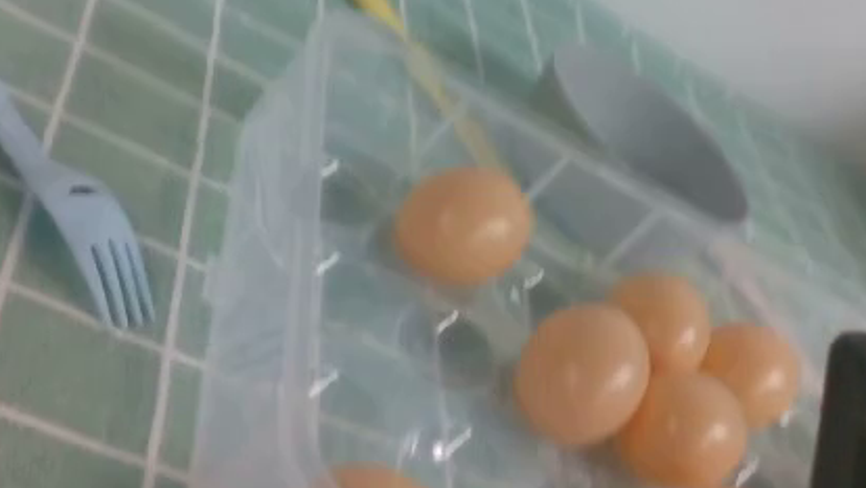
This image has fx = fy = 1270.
The smooth orange-tan egg at 465,220 has a depth from the camera of 426 millimetres.
A gripper closing on the smooth orange-tan egg at 465,220 needs an opening of about 48 millimetres.
